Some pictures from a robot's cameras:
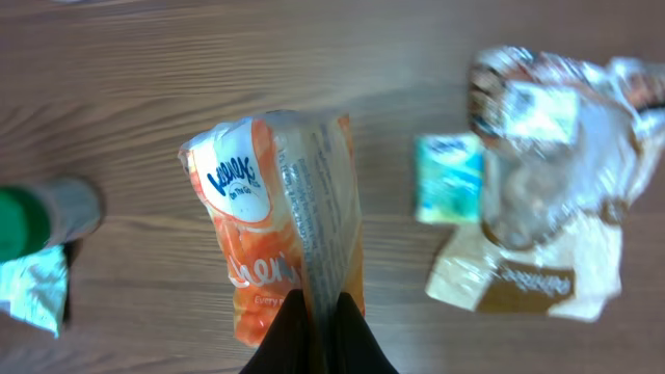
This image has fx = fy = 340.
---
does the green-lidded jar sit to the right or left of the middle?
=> left
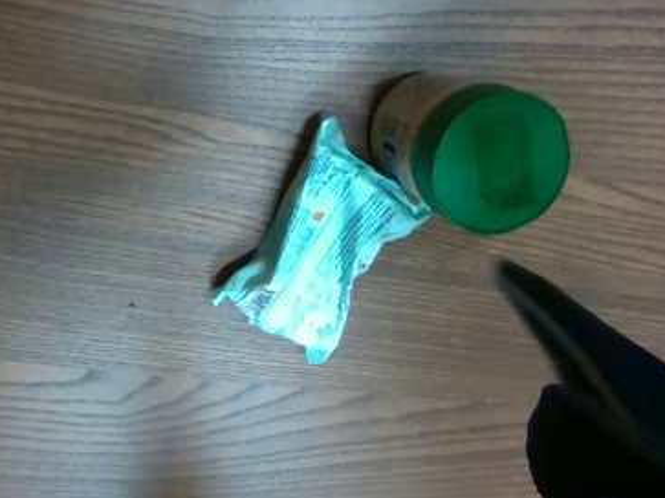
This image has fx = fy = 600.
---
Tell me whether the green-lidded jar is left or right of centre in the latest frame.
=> right
